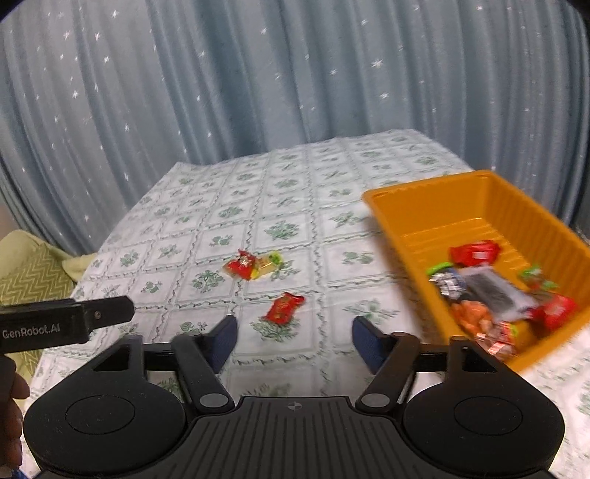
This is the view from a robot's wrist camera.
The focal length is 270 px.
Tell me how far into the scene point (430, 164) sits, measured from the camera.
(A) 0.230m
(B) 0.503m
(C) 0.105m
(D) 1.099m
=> B
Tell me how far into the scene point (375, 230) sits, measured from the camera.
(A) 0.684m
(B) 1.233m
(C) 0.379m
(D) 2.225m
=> C
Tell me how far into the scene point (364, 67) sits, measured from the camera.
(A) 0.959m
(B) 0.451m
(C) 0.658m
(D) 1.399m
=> C
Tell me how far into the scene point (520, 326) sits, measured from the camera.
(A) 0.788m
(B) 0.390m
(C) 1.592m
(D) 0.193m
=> D
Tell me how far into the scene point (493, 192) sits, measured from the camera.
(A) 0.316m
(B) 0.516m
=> A
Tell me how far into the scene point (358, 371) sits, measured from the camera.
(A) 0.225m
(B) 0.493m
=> A
